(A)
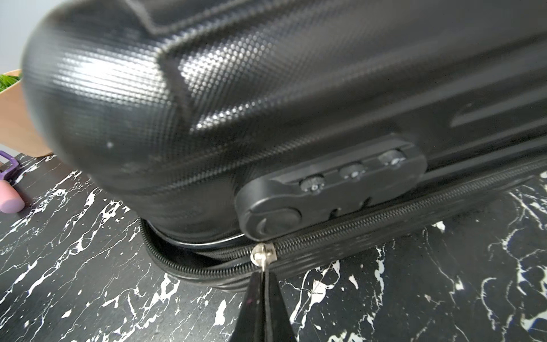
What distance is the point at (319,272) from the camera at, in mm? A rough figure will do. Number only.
192
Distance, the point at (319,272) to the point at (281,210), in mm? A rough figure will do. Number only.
142
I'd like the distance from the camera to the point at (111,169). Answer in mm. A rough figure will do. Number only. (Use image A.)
64
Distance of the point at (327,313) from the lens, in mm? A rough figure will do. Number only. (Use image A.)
173
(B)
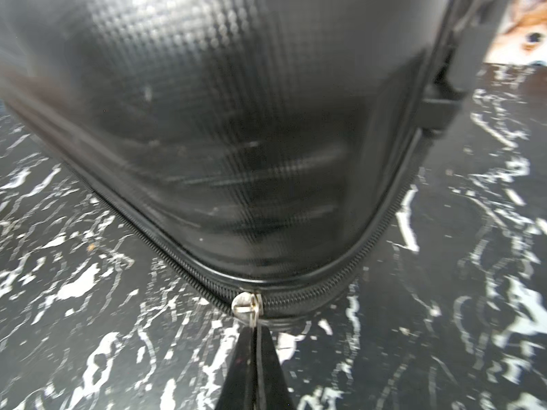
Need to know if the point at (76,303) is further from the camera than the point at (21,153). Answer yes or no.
no
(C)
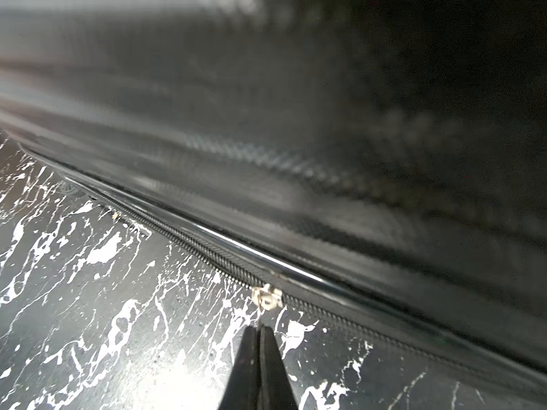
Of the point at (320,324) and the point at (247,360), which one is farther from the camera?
point at (320,324)
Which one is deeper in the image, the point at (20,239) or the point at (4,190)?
point at (4,190)
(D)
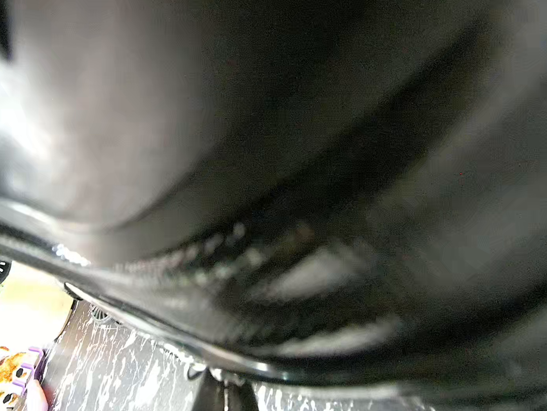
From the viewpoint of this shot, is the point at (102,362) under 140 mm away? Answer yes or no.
no
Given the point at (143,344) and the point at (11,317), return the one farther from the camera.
point at (11,317)
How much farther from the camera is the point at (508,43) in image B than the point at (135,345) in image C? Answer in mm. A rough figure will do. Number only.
187
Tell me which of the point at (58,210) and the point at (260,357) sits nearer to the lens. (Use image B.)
point at (260,357)
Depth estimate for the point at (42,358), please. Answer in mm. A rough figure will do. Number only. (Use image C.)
202
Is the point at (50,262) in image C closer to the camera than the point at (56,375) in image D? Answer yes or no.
yes
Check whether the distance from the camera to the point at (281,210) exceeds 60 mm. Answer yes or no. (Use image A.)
yes
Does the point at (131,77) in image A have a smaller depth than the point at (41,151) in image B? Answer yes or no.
yes
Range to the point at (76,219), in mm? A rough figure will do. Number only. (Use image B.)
270
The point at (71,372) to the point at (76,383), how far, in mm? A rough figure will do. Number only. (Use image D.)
37
